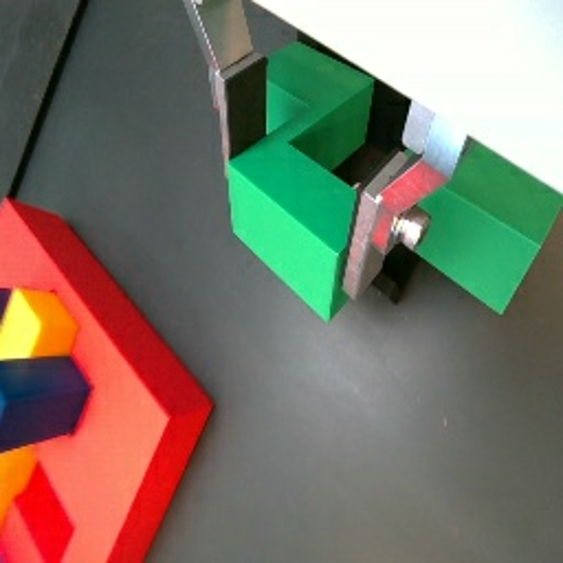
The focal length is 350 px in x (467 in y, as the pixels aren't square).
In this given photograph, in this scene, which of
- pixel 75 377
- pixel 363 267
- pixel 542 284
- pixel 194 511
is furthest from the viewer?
pixel 194 511

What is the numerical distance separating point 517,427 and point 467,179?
0.11m

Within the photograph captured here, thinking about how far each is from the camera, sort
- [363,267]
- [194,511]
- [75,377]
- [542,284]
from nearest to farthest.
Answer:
[363,267]
[542,284]
[75,377]
[194,511]

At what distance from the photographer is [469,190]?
6.11 inches

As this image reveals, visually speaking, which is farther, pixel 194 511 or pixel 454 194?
pixel 194 511

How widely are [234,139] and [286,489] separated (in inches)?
6.89

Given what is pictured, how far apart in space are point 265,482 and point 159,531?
10.2cm

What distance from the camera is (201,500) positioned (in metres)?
0.26

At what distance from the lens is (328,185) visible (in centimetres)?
15.7

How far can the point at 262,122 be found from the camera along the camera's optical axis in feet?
0.56

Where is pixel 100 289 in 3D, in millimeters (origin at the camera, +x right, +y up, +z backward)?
(-146, -3, -285)

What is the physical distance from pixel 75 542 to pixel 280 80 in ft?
0.89

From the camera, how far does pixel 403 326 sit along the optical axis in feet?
0.70

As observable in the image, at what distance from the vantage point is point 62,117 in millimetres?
368

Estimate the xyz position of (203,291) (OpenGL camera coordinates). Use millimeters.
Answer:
(-57, -4, -276)

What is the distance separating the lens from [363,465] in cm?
21.6

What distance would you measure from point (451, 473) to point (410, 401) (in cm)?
3.7

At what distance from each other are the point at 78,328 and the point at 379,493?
0.23m

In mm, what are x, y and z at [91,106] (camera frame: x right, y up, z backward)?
(-188, 136, -350)

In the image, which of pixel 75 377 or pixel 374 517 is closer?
pixel 374 517

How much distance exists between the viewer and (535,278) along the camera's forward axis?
0.19 m

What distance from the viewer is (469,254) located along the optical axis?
159 millimetres
